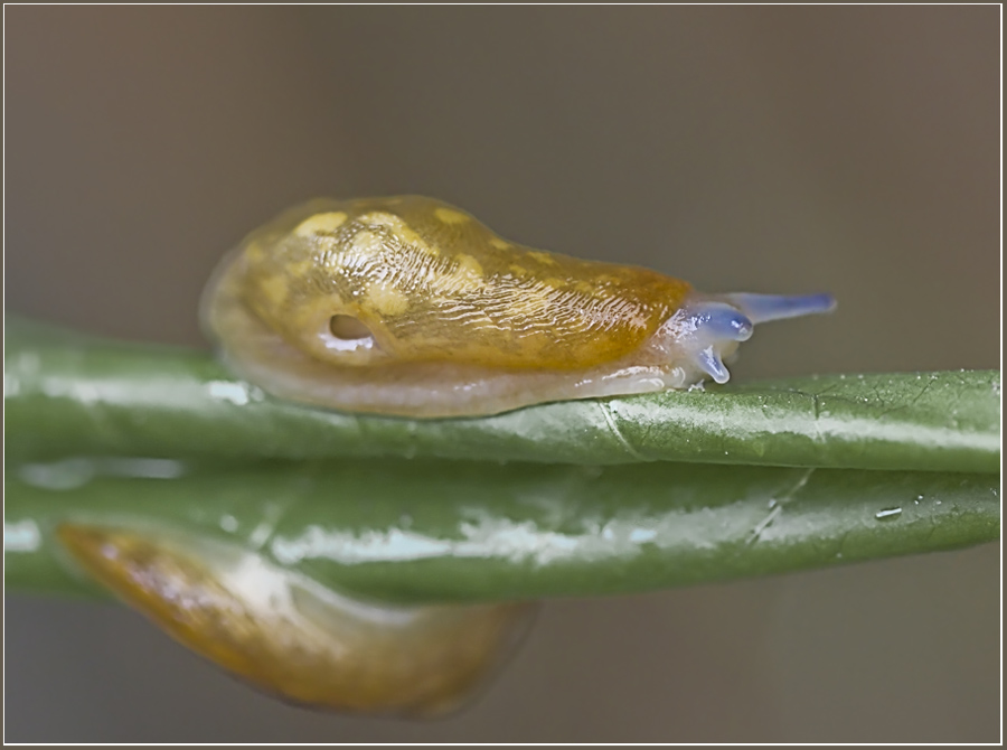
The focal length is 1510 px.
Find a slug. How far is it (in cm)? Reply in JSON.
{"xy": [457, 317], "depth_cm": 5.8}
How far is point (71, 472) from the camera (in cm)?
6.4
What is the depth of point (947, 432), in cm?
4.8
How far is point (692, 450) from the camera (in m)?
0.051
